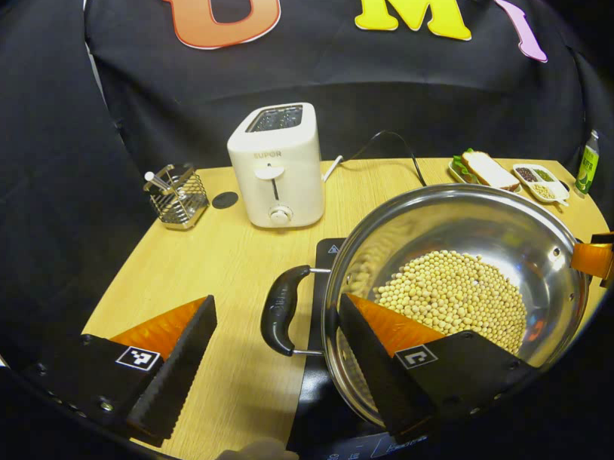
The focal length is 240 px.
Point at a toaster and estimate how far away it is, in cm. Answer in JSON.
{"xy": [271, 145], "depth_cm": 27.7}
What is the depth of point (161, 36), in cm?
41.8
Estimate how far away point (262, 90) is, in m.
0.511
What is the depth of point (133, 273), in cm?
31.0
